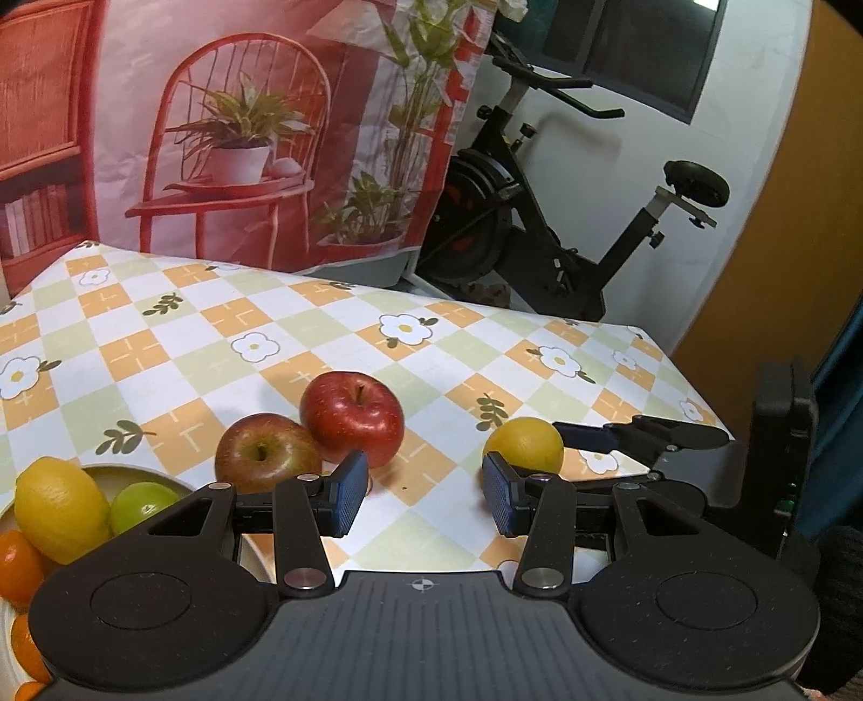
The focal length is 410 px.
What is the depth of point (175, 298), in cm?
35.8
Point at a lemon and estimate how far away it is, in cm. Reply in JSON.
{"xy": [528, 441], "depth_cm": 25.6}
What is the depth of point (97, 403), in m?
0.234
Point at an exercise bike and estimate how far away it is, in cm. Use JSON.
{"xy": [472, 237], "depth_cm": 134.9}
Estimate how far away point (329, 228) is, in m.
1.019
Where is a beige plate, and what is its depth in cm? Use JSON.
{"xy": [112, 478], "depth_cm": 17.6}
